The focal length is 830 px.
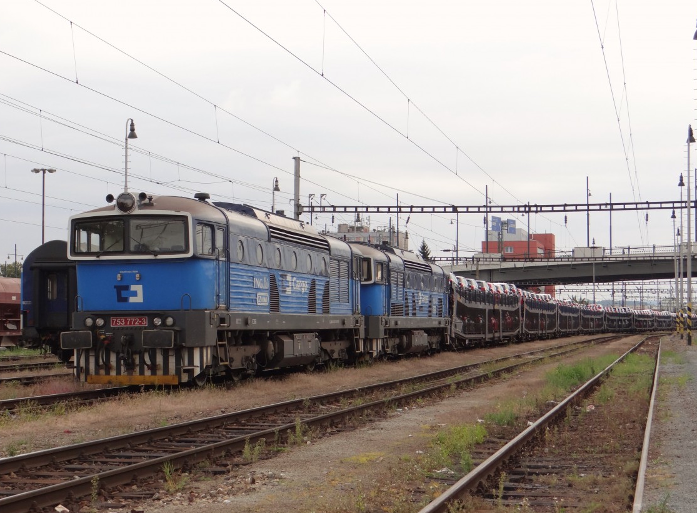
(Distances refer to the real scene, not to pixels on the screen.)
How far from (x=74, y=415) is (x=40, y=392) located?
13.7 feet

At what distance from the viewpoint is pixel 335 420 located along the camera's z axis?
1383cm

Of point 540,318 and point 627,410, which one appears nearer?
point 627,410

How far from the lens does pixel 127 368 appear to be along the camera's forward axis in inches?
639

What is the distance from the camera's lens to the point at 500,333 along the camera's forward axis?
45207 millimetres

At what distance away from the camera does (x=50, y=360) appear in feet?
92.3

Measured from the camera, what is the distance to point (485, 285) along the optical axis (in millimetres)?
42195

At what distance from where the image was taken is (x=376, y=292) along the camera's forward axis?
26.6m

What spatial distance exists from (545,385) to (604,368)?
22.2 ft

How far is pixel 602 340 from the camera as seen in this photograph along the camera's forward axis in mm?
56688

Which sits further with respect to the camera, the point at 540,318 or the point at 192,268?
the point at 540,318

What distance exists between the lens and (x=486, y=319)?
138 feet

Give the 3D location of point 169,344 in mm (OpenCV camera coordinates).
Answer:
(-3414, 1678, 15720)

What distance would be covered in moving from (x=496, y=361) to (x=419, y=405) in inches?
556

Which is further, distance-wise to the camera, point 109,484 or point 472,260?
point 472,260

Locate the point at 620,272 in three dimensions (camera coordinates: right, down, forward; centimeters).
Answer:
(2553, 153, 7775)

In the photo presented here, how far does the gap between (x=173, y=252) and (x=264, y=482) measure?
7952 millimetres

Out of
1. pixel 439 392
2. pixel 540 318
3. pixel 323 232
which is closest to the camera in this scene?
pixel 439 392

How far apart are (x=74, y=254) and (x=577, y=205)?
35.4 meters

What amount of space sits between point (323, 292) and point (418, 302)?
9.16 m

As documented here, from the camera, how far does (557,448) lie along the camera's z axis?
11.5m

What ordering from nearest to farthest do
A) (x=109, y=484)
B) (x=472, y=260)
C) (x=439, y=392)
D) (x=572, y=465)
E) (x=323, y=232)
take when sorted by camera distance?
(x=109, y=484) → (x=572, y=465) → (x=439, y=392) → (x=323, y=232) → (x=472, y=260)

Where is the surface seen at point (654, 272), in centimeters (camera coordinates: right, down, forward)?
(2852, 146, 7725)
